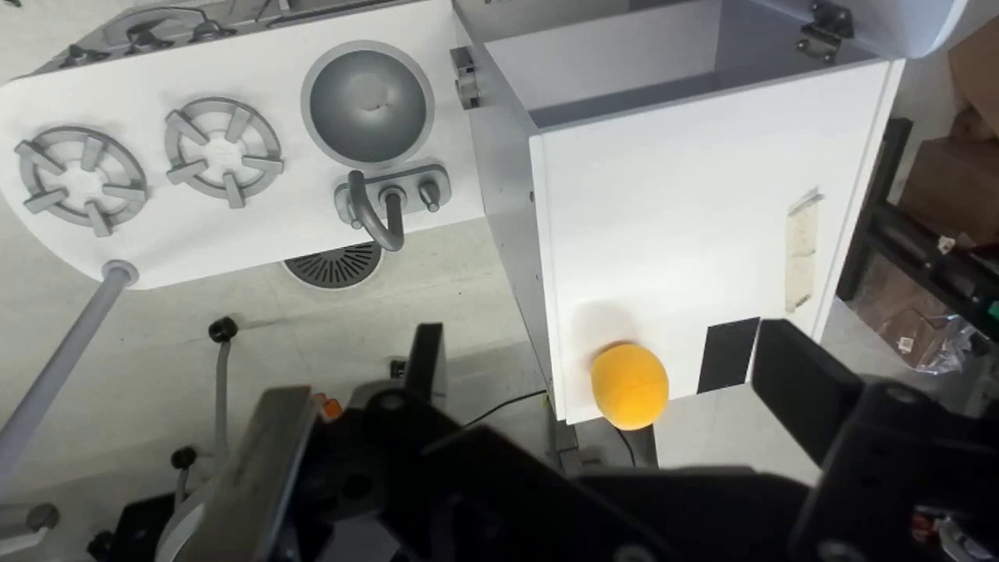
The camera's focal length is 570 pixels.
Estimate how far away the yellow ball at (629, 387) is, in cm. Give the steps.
Actual size ≈ 7.2 cm
Opposite edges: (629, 343), (629, 430)
Size in pixels = 430 - 343 = 87 px
Depth = focal length * actual size / size in pixels = 570 * 7.2 / 87 = 47.2 cm
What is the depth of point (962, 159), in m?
1.397
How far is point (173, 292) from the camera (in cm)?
135.0
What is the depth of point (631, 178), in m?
0.400
